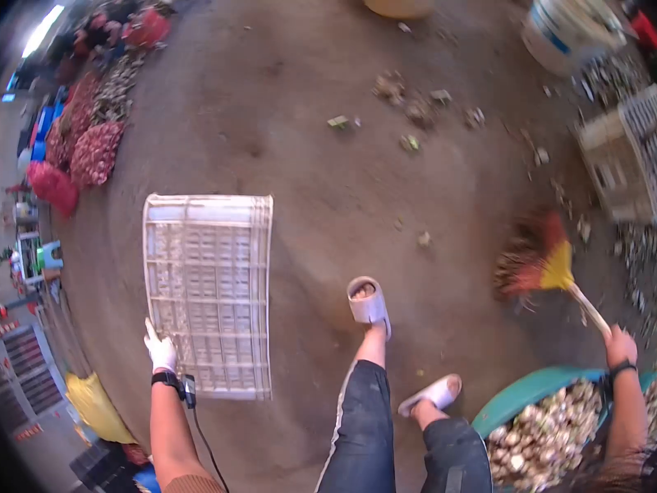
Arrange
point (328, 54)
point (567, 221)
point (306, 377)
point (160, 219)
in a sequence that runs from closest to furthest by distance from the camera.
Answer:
point (160, 219)
point (567, 221)
point (328, 54)
point (306, 377)

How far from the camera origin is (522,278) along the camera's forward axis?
60.3 centimetres

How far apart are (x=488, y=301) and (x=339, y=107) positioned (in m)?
0.795

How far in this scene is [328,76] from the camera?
72.9cm

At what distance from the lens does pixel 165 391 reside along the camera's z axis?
32.5cm

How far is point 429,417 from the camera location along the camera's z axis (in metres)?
0.607

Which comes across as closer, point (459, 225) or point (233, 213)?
point (233, 213)

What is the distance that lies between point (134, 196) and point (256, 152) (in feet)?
2.557

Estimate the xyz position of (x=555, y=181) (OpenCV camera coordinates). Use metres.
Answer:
(0.748, -0.222, 0.563)

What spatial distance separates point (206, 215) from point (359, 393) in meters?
0.493

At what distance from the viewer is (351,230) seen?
76.4 centimetres

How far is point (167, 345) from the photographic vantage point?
421 millimetres

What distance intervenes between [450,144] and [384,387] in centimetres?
70.2

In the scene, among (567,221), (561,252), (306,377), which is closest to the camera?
(561,252)

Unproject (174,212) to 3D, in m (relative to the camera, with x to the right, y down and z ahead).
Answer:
(-0.310, -0.067, 0.434)

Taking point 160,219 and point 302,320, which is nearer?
point 160,219

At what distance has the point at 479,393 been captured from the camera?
72.8 cm

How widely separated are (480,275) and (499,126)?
1.622ft

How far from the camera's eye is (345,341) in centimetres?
81.8

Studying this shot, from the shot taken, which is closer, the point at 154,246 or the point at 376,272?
the point at 154,246

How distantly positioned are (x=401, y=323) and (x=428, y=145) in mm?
561

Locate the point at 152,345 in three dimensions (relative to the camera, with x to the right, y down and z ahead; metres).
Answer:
(-0.386, 0.210, 0.417)

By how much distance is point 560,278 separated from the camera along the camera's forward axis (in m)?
0.463
